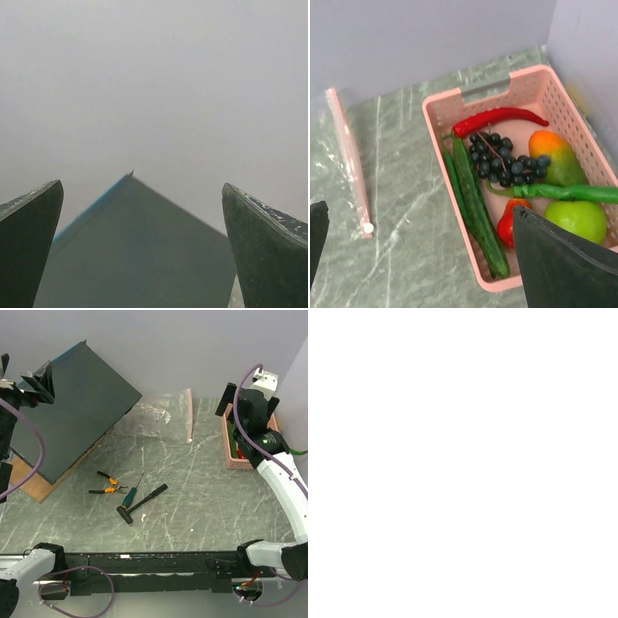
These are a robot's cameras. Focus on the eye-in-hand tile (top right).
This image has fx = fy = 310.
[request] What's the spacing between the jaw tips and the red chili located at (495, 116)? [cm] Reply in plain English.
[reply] Measured from the fingertips, the red chili located at (495, 116) is 40.5 cm away.
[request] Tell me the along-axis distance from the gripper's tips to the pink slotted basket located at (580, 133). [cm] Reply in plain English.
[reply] The fingertips would draw even with the pink slotted basket located at (580, 133) after a forward move of 24.6 cm.
